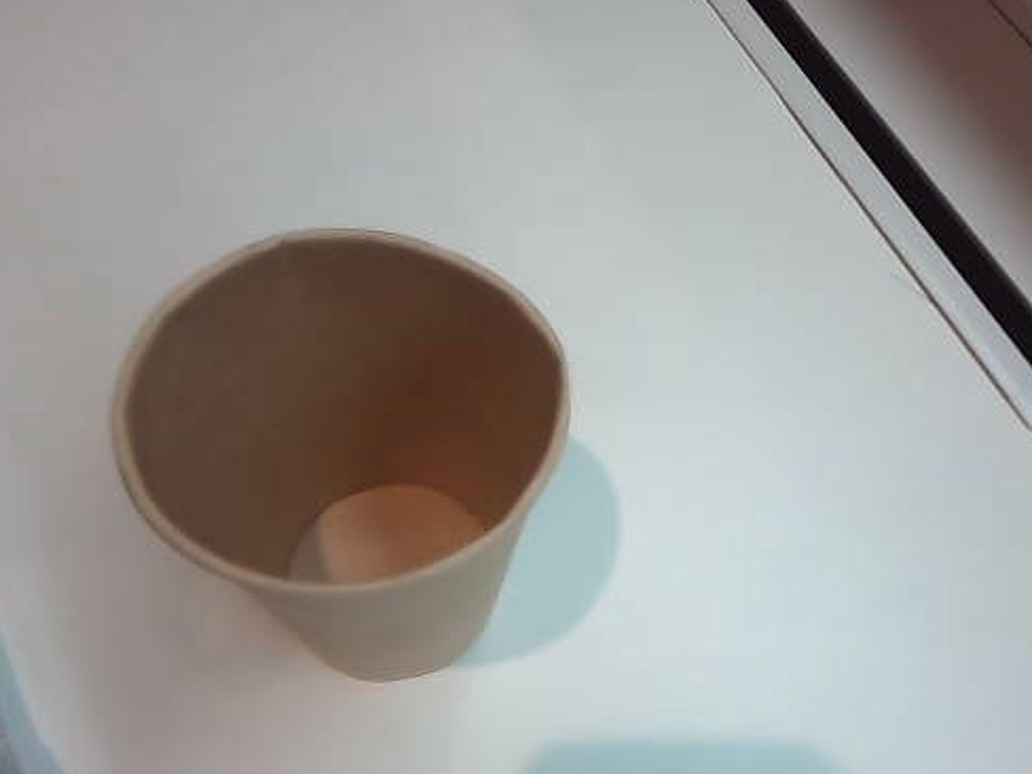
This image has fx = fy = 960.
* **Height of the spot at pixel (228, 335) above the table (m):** 0.080
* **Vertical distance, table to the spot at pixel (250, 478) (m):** 0.043
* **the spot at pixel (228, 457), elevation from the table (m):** 0.056
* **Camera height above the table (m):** 0.238
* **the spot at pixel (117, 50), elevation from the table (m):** 0.000
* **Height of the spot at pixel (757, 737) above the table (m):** 0.000
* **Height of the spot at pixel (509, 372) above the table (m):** 0.075
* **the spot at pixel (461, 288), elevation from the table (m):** 0.088
